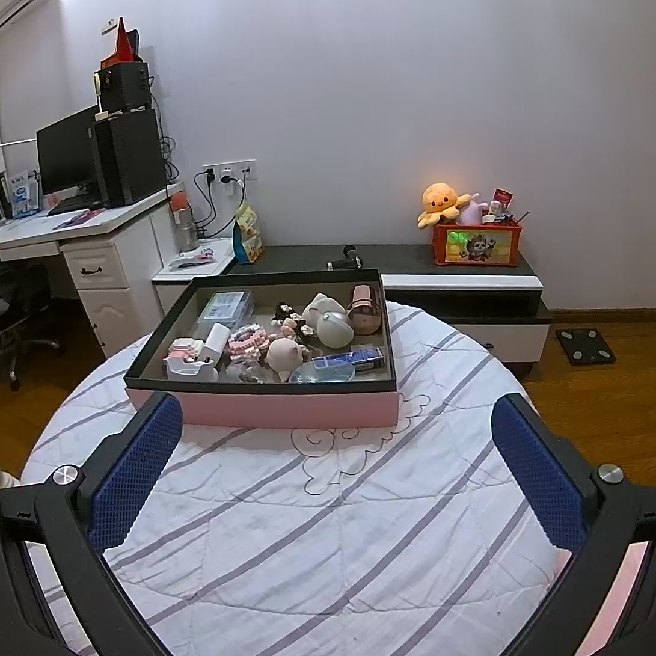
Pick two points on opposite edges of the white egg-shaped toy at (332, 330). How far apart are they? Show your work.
Actual size: about 4.3 cm
Edges: (324, 315), (342, 347)
Size in pixels = sqrt((342 - 324)^2 + (347 - 315)^2) = 37 px
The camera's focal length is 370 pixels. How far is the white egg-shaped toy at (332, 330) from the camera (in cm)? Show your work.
Depth = focal length * actual size / size in pixels = 370 * 4.3 / 37 = 43.0 cm
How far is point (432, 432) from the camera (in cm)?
32.6
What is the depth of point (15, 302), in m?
1.365
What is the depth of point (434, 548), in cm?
22.0
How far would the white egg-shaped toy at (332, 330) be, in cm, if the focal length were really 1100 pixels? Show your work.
Depth = focal length * actual size / size in pixels = 1100 * 4.3 / 37 = 127.8 cm
